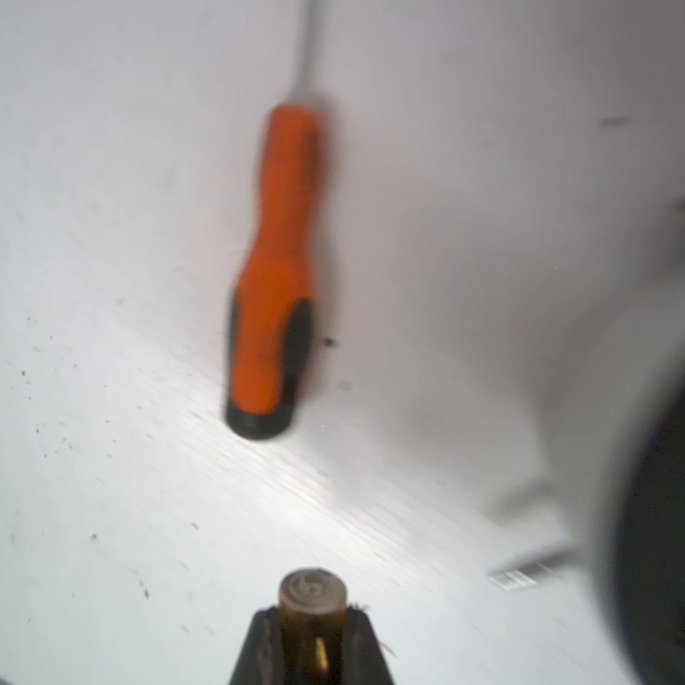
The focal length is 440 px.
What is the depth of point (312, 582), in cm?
8.1
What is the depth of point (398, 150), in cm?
12.6
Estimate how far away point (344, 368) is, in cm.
14.2
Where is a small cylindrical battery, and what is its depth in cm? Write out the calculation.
Location: (310, 592)
Edges: (280, 624), (344, 624)
Size in pixels = 344 - 280 = 64 px
Physical size ≈ 1.1 cm
Distance = focal length × physical size / size in pixels = 440 × 1.1 / 64 = 7.6 cm
